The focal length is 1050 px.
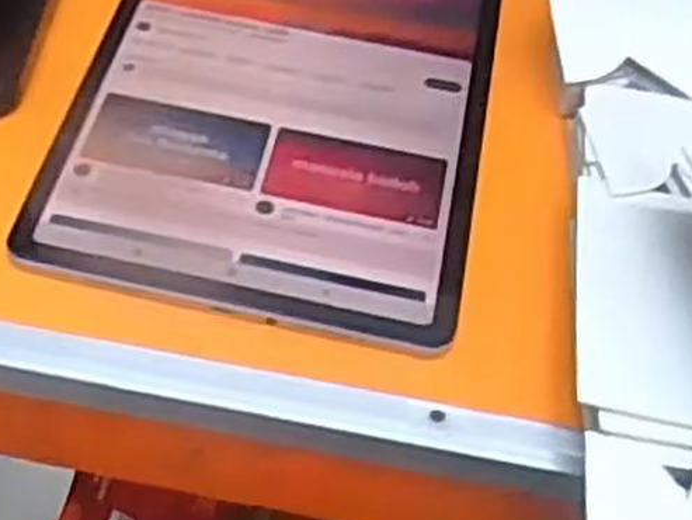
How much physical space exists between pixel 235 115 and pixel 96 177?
0.07 metres

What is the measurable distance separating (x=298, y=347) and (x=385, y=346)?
0.03m

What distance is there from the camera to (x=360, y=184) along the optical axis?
418 millimetres

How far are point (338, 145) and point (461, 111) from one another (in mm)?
56

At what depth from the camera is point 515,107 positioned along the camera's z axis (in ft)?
1.51

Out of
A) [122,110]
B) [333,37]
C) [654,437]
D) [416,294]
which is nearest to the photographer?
[654,437]

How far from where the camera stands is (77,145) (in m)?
0.41

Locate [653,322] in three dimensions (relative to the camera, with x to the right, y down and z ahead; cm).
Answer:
(10.1, 2.1, 36.0)

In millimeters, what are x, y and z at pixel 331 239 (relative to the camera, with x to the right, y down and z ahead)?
(-5, -7, 397)

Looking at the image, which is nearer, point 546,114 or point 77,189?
point 77,189

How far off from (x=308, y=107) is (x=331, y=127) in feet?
0.04

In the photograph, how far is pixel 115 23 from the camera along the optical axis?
46.1cm

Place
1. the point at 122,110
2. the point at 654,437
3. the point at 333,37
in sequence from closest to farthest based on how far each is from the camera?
the point at 654,437
the point at 122,110
the point at 333,37

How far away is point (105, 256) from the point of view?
0.38 meters

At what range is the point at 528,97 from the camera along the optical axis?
0.47 meters

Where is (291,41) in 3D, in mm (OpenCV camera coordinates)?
(-25, -95, 474)

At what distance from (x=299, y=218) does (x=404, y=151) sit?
6.0 centimetres

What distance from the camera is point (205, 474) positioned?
37.8 centimetres

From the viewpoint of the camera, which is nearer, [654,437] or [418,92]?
[654,437]

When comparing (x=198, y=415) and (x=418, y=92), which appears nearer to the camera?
(x=198, y=415)

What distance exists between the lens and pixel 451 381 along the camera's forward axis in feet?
1.21

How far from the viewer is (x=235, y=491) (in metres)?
0.38

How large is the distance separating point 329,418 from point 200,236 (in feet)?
0.28
